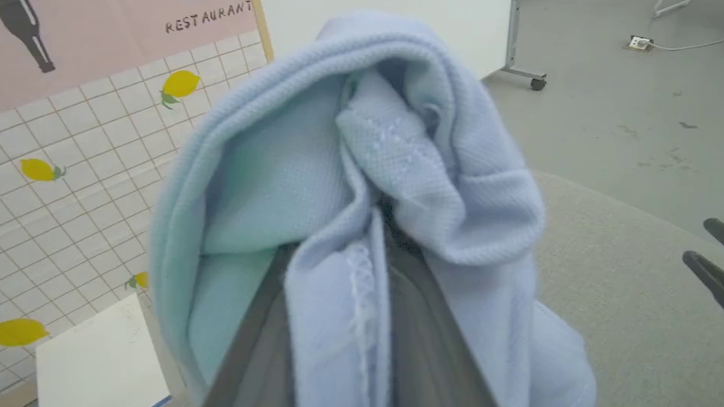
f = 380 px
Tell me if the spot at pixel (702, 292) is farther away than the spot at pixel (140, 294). no
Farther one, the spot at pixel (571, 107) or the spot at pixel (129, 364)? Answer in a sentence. The spot at pixel (571, 107) sits farther back.
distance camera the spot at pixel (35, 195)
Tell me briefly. Maybe 61.3 cm.
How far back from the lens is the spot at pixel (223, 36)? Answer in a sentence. It's about 69.3 cm away.
